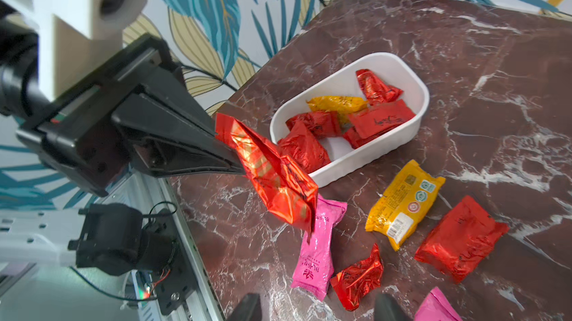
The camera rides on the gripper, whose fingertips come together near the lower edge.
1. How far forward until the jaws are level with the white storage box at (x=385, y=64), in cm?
37.1
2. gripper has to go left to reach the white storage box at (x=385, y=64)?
nope
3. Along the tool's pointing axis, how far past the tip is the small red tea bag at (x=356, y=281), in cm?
13.4
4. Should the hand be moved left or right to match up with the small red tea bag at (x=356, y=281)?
right
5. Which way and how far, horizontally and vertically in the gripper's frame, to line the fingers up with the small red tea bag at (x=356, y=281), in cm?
right 4.9 and down 14.7
